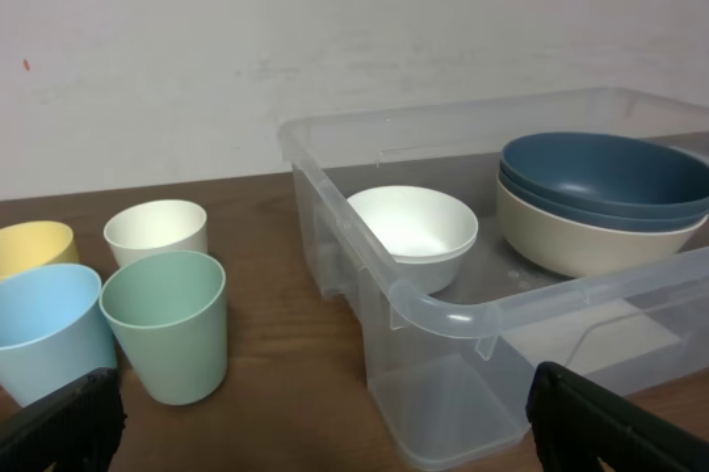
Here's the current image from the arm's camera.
Coming at the yellow cup seen at x=29, y=244 from the same side as the pale green cup seen at x=163, y=296: is that the left or right in the camera image?
right
Pulling the white cup seen at x=160, y=227 to centre it in the picture: is the leading edge its right or left side?
right
Suppose the light blue cup seen at x=32, y=328 leans over sideways onto the white cup seen at x=160, y=227. Which side of the light blue cup seen at x=32, y=328 should be propped, right or left, camera's view?
right
If a caption for this image read 'the pale green cup seen at x=163, y=296 is on the left, the light blue cup seen at x=32, y=328 is on the right', would the caption contain an error?
yes
